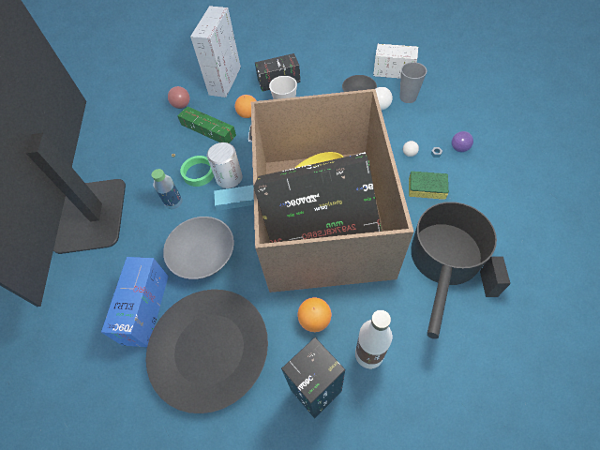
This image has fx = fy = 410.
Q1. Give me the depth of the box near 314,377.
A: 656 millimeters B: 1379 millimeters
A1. A

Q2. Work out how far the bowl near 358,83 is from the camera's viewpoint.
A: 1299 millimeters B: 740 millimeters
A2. A

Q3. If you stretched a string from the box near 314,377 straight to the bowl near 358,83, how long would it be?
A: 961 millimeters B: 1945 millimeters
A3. A

